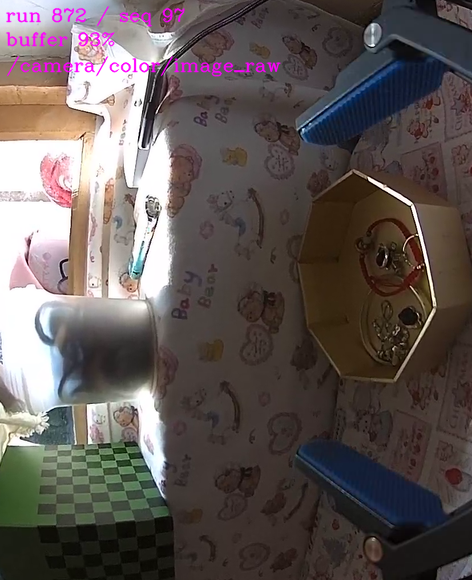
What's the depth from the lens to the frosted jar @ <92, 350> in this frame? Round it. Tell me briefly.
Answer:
0.21m, roughly.
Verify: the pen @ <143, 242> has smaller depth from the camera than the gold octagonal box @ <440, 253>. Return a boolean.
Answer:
False
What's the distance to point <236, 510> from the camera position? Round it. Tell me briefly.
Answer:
0.24m, roughly.
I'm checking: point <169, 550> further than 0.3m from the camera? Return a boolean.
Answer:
False
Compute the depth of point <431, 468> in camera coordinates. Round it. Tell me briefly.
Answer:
0.17m, roughly.
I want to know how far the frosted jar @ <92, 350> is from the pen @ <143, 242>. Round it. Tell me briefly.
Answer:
Somewhere around 0.09m.
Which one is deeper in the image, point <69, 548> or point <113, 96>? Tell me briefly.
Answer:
I'd go with point <113, 96>.
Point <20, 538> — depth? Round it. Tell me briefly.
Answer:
Point <20, 538> sits about 0.15m away.
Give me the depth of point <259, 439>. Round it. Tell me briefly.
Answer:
Close to 0.24m.
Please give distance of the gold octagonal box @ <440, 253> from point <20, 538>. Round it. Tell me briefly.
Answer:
About 0.29m.
